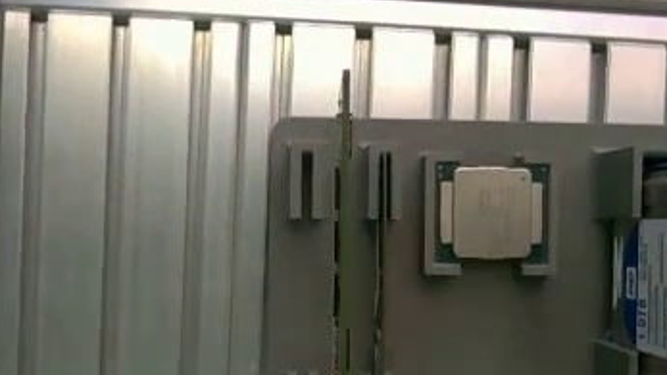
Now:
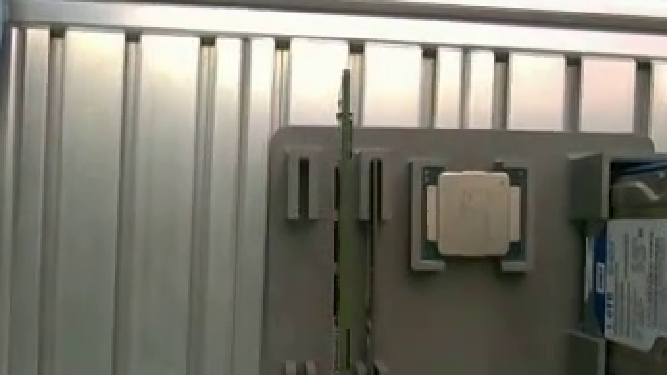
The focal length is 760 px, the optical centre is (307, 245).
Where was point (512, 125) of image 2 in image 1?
[532, 117]
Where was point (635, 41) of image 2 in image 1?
[666, 26]
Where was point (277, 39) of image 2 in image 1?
[278, 23]
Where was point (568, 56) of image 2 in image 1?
[593, 42]
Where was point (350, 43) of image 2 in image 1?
[357, 27]
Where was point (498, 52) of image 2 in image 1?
[518, 38]
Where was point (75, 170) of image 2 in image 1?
[58, 165]
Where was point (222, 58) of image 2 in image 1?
[217, 44]
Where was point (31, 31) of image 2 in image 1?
[10, 14]
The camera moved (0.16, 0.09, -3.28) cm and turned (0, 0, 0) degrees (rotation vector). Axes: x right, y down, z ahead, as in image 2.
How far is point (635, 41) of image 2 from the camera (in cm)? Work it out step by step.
In image 1: (666, 26)
Lens distortion: small
With the camera's turn undone = (666, 26) rotated by (0, 0, 0) degrees = (666, 26)
Disparity in x = 666 - 635 = 31 px
Pixels from centre = 666 - 307 = 359 px
Depth = (focal length * move right - pixels from centre * move ahead) / disparity = (760 * 0.16 - 359 * (-3.28)) / 31 = (121.6 - (-1177.52)) / 31 = 1299.12 / 31 = 41.9 cm
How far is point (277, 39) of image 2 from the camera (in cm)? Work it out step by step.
In image 1: (278, 23)
Lens distortion: small
With the camera's turn undone = (278, 23) rotated by (0, 0, 0) degrees = (278, 23)
Disparity in y = 23 - 39 = -16 px
Pixels from centre = 23 - 245 = -222 px
Depth = (focal length * move down - pixels from centre * move ahead) / disparity = (760 * 0.09 - (-222) * (-3.28)) / (-16) = (68.4 - 728.16) / (-16) = -659.76 / (-16) = 41.2 cm
